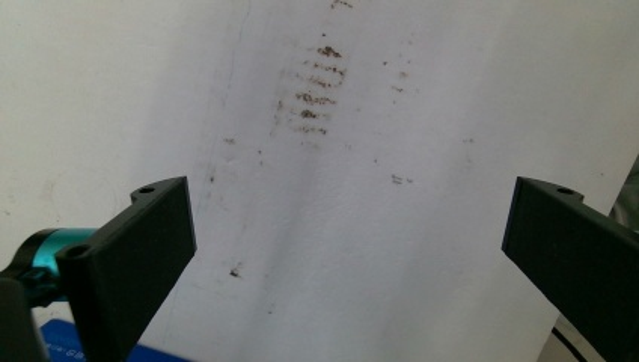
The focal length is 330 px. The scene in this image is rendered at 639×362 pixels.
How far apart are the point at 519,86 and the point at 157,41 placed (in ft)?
0.839

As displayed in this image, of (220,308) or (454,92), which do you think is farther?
(220,308)

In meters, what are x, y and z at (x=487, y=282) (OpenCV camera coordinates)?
(0.131, 0.079, 0.253)

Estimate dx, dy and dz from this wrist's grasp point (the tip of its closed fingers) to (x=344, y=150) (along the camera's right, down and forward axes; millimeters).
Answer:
(8, -30, 124)

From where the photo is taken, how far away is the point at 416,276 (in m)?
0.253

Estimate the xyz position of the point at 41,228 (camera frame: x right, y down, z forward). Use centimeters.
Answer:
(-21.6, 3.7, 25.2)

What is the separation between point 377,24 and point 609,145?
0.188 meters

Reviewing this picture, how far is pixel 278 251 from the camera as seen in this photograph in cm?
25.2

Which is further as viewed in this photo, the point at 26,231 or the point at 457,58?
the point at 26,231

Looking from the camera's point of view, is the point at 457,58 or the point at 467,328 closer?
the point at 457,58

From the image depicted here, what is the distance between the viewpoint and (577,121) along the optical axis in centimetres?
23.1

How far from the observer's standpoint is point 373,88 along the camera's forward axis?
23.0 cm

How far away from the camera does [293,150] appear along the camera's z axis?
0.239 m

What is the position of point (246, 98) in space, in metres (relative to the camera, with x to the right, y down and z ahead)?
(-0.052, -0.059, 0.233)

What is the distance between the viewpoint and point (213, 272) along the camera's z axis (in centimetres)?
25.5

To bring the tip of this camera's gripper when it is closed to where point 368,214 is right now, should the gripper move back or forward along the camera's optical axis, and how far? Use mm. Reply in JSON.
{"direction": "forward", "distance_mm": 132}

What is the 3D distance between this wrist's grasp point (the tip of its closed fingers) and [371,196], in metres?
0.133

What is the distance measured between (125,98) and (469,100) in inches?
9.68

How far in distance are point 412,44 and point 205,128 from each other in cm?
15.8

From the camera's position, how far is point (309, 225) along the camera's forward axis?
0.248 meters

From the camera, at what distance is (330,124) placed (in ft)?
0.771

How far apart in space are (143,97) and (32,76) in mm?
81

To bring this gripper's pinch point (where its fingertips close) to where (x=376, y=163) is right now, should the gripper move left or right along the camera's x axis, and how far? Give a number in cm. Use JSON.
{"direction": "right", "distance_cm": 3.1}

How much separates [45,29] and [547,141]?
365 mm

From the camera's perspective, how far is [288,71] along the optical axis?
230 millimetres
